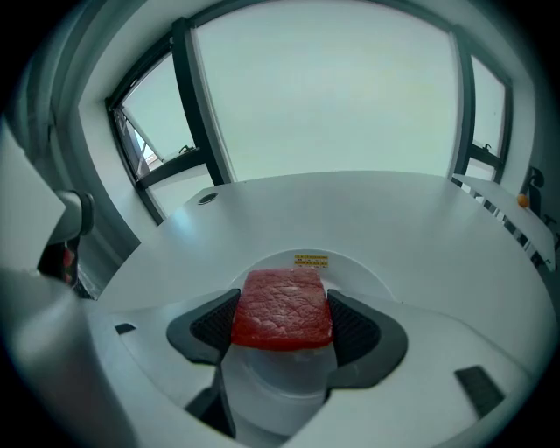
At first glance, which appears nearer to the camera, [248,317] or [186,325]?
[186,325]

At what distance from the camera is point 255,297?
0.08m

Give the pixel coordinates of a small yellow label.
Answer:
[311,260]

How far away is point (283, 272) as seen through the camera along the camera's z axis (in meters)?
0.10

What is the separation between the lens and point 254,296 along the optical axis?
0.08 m

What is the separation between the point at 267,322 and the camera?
6.7 centimetres

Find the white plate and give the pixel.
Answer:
[358,272]

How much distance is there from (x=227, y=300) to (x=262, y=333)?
0.03 meters

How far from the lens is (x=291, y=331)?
62 mm

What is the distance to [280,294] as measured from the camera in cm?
8.3

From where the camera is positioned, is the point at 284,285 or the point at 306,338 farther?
the point at 284,285

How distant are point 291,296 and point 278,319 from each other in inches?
0.70

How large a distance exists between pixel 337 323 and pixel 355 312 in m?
0.02

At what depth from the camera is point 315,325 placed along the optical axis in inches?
2.52

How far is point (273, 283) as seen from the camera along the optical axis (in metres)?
0.09

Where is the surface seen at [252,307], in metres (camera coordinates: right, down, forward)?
(-0.019, 0.054, 0.075)

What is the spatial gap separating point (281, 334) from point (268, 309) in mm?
18

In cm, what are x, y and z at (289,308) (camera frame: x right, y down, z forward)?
(0.5, 5.3, 7.4)
